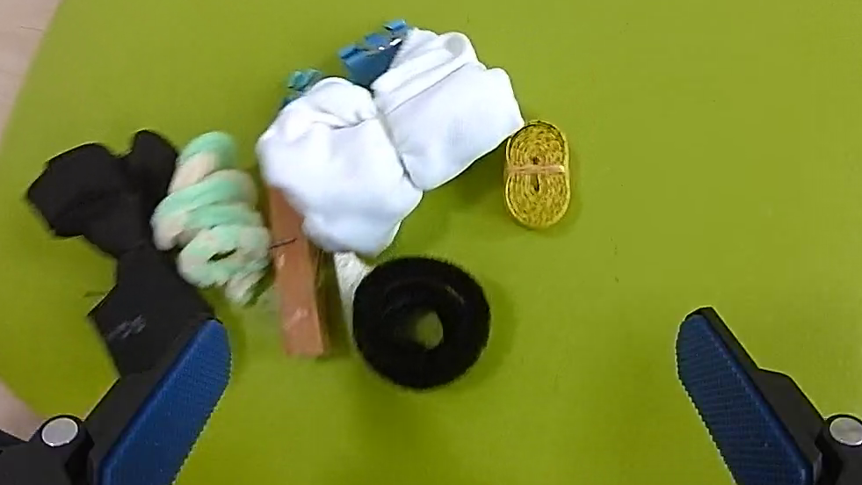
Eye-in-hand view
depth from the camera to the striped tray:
Not in view.
